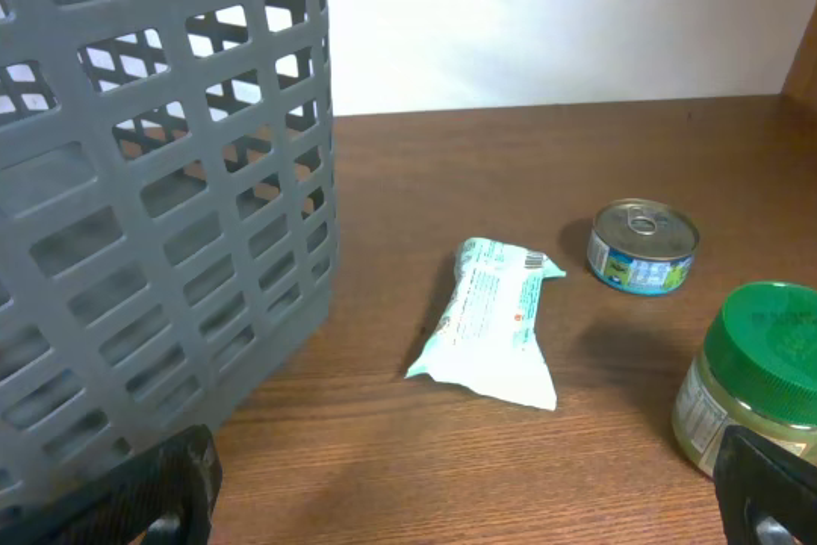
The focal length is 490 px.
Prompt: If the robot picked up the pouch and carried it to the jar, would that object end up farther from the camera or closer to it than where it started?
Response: closer

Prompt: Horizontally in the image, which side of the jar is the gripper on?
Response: left

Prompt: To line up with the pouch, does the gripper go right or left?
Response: right

